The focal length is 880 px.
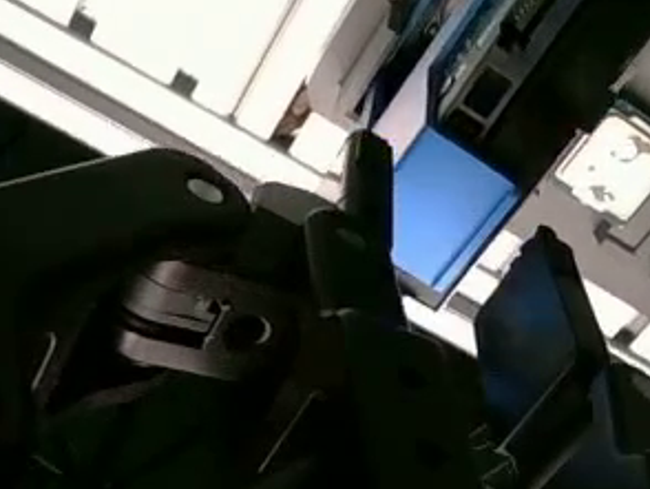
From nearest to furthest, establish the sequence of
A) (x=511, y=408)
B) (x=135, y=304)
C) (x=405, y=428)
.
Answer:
(x=405, y=428), (x=135, y=304), (x=511, y=408)

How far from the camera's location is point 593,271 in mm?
327

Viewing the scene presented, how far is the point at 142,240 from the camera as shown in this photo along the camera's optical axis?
99 mm

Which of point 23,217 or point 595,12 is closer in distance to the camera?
point 23,217

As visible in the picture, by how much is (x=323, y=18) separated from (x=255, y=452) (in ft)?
0.75

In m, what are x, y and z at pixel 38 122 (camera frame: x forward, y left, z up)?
(0.332, 0.105, 0.044)

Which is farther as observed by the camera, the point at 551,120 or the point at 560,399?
the point at 551,120

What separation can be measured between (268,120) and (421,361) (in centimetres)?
23.9

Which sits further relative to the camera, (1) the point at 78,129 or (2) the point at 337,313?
(1) the point at 78,129

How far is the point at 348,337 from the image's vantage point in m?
0.09

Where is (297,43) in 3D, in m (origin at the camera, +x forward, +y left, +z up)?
(0.310, 0.009, 0.070)

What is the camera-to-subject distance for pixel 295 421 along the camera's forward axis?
0.320 ft

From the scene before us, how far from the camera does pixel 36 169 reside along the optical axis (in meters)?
1.25

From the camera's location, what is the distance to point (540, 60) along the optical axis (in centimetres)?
14.9

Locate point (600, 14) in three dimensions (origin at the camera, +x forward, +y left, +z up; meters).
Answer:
(0.145, -0.046, 0.038)

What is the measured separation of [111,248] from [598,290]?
27.6 centimetres

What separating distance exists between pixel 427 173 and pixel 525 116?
0.02m

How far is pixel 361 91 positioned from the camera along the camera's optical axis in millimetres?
297

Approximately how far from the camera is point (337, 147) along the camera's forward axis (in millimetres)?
326

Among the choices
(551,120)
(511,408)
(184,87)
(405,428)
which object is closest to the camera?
(405,428)

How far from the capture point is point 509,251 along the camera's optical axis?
333 millimetres

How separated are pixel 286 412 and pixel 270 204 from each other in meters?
0.03

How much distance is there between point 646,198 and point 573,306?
18.5 centimetres
